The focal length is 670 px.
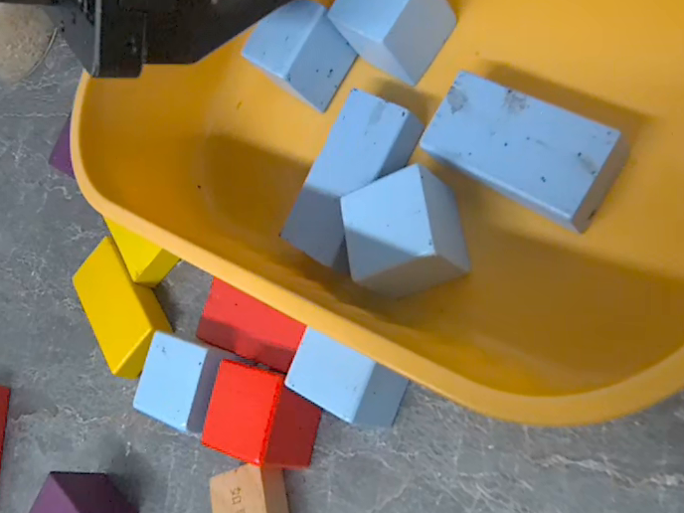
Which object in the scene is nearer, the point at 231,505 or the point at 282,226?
the point at 231,505

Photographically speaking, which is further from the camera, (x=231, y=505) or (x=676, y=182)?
(x=231, y=505)

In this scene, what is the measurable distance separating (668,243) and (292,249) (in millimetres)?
135

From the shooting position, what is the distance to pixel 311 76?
0.26 m

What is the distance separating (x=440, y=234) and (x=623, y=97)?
7.1 cm

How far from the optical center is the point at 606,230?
20.7cm

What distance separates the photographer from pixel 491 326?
0.22 metres

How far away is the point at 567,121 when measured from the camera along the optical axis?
8.11 inches

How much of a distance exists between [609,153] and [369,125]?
0.279 ft

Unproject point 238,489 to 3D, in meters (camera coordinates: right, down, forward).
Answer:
(-0.038, 0.079, 0.240)

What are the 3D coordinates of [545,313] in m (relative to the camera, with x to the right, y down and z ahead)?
(0.063, 0.017, 0.209)

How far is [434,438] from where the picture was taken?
222mm

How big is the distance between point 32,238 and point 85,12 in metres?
0.22

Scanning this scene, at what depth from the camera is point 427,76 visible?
25.5 cm

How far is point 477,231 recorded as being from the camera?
22.8cm

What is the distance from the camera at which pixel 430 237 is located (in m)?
0.20

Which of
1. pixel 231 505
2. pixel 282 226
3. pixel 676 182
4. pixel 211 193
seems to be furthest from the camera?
pixel 211 193

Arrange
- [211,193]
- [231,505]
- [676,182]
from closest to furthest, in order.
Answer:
[676,182]
[231,505]
[211,193]

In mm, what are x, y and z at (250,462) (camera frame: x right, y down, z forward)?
(-31, 65, 224)

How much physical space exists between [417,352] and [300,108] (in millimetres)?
150

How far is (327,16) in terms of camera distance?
0.25 metres

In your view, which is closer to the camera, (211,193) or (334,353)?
(334,353)

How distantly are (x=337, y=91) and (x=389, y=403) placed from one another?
12.3 cm
